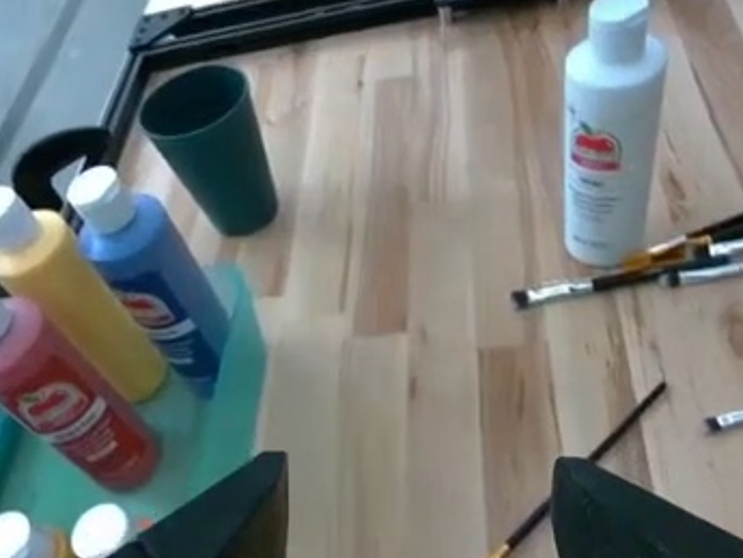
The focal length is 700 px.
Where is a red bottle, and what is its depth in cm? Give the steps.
Pixel: (9, 354)
Opposite edges: (17, 417), (74, 349)
Apparent size = √((74 - 17)² + (417 - 349)²) = 89 px
Real size ≈ 4.3 cm
Depth = focal length × real size / apparent size = 700 × 4.3 / 89 = 33.8 cm
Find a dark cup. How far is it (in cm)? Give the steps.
Pixel: (216, 175)
Opposite edges: (186, 73), (228, 233)
Apparent size = √((228 - 186)² + (233 - 73)²) = 165 px
Real size ≈ 11.7 cm
Depth = focal length × real size / apparent size = 700 × 11.7 / 165 = 49.6 cm
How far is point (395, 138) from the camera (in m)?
0.570
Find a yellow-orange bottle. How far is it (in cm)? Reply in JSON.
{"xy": [35, 261], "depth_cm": 36.8}
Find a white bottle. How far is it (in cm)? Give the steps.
Pixel: (619, 61)
Opposite edges: (565, 123), (657, 132)
Apparent size = √((657 - 565)² + (132 - 123)²) = 92 px
Real size ≈ 4.8 cm
Depth = focal length × real size / apparent size = 700 × 4.8 / 92 = 36.5 cm
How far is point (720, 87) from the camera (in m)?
0.517
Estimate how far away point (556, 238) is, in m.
0.473
